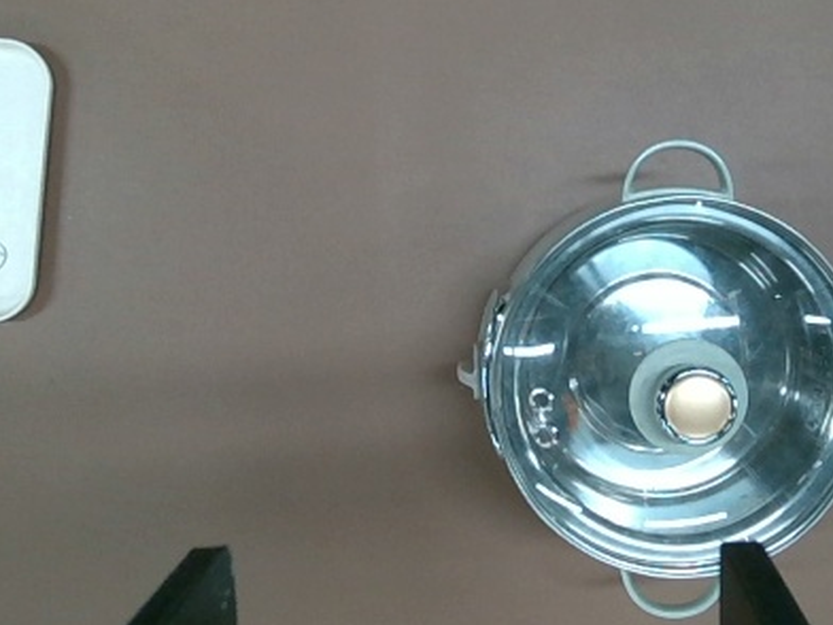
Measure the width of the pot from the image. No need to be exact. -> 255 millimeters.
Could you estimate how far the pot is from the camera? No need to be exact. -> 479 millimeters.
